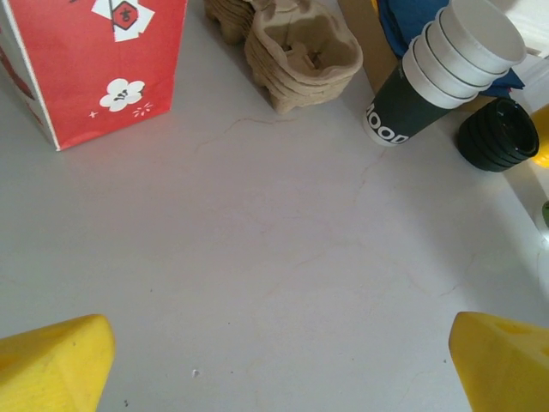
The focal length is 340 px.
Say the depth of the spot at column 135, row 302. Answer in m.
0.260 m

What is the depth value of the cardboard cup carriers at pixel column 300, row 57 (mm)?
376 mm

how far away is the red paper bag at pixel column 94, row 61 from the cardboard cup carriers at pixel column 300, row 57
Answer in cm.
22.5 cm

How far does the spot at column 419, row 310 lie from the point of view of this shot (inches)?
13.7 in

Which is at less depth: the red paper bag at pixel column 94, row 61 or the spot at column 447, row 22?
the red paper bag at pixel column 94, row 61

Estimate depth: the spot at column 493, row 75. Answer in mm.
305 mm

